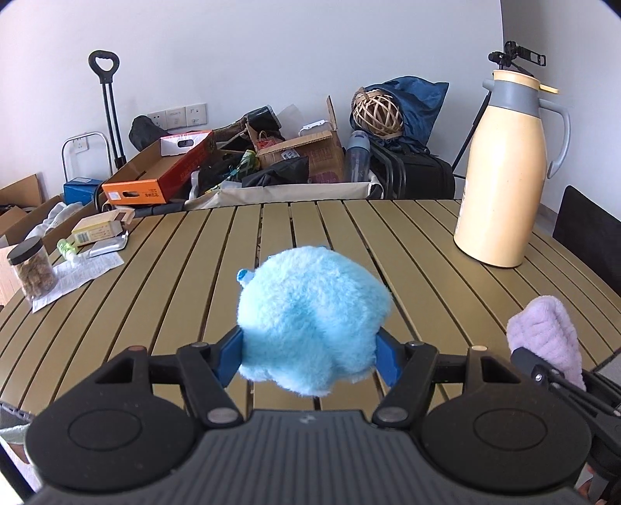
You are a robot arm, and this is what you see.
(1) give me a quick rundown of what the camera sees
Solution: A black gripper with blue inner pads is holding a fluffy light blue object over a brown slatted table. A cream and grey jug, a lidded jar, some papers and a folded purple cloth are also on or around the table. Behind it, boxes, bags and other clutter are piled against a white wall.
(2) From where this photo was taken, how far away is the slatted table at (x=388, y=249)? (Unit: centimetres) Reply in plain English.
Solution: That's 46.6 centimetres.
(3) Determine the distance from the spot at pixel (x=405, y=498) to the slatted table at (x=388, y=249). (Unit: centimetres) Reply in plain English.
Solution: approx 45.0 centimetres
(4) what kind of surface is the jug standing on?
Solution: It's standing on a brown slatted tabletop.
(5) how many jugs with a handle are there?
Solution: Just one
